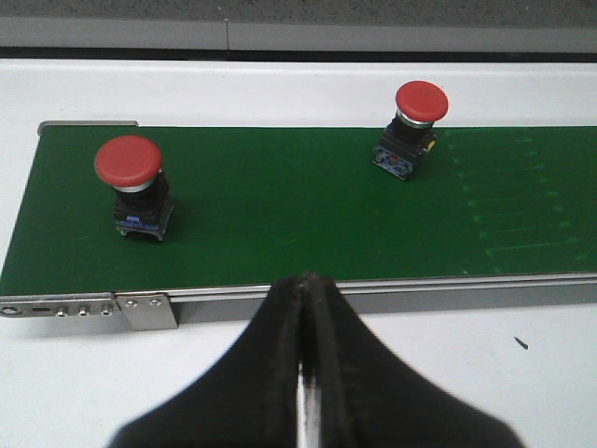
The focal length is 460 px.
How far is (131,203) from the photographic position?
0.961ft

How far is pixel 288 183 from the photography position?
36.8 cm

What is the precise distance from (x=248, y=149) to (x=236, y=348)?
31.1cm

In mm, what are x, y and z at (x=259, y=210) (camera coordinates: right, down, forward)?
(-30, 6, 352)

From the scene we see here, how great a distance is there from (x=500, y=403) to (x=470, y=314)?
0.072 meters

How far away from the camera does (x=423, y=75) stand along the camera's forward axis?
549mm

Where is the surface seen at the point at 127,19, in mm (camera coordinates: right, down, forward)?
(-179, -192, 480)

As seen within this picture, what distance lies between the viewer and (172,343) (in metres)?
0.359

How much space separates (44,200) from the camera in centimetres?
34.0

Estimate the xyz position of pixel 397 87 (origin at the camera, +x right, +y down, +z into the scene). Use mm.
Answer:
(115, -135, 535)

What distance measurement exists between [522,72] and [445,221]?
313mm

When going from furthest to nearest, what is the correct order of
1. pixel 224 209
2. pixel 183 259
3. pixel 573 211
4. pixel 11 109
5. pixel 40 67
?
1. pixel 40 67
2. pixel 11 109
3. pixel 573 211
4. pixel 224 209
5. pixel 183 259

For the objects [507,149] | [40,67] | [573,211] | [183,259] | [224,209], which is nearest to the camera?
[183,259]

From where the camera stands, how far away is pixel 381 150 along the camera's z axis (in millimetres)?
367

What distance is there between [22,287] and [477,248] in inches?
12.60

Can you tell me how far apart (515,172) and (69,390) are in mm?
391

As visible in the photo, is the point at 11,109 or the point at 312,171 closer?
the point at 312,171

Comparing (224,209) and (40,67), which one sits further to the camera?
(40,67)

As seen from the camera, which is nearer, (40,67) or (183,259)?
(183,259)

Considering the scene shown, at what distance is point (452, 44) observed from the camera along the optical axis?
54.5 cm

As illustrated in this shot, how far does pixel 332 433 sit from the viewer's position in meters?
0.066

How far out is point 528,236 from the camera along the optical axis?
35.7cm

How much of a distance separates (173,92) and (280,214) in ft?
0.756
